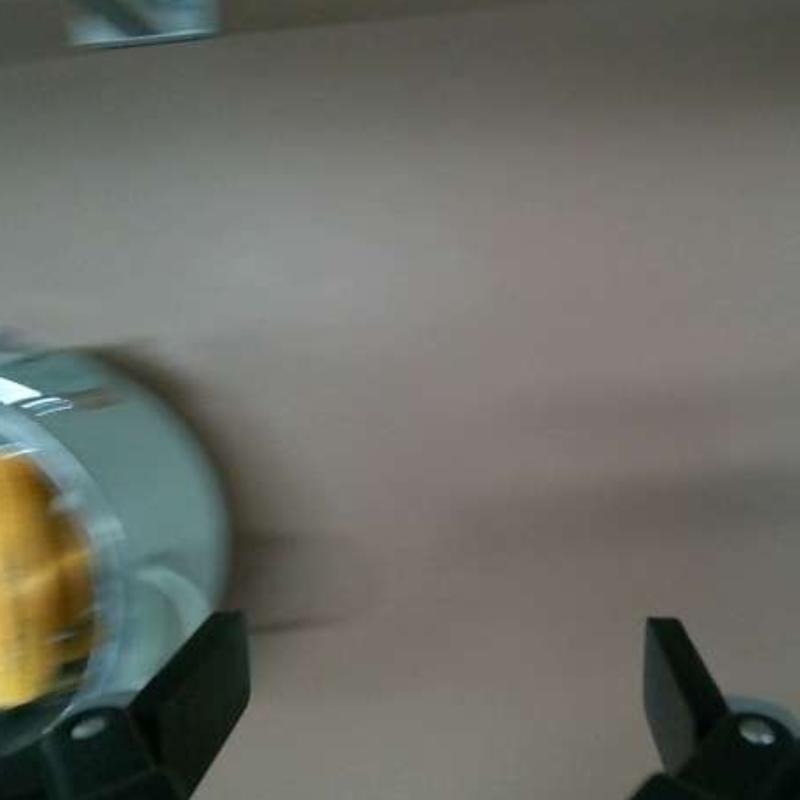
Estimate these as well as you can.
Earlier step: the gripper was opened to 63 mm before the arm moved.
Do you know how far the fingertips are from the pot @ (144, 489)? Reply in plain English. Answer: 11.1 inches from the fingertips.
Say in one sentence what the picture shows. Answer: A blurry close view from above a plain beige-grey surface shows two black gripper fingers and, at the left edge, a rounded pale grey-green object holding or covering something yellow.
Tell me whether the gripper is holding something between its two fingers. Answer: No, the gap is empty.
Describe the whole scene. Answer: Two black gripper fingers reach in from the bottom corners over a mostly bare, beige-grey surface. At the left, cut off by the frame, is a rounded pale grey-green object with a clear, shiny rim and something yellow-orange visible within it. Part of a shiny object shows at the top left, and the picture is blurred as if by motion.
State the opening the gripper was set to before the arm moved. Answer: 63 mm
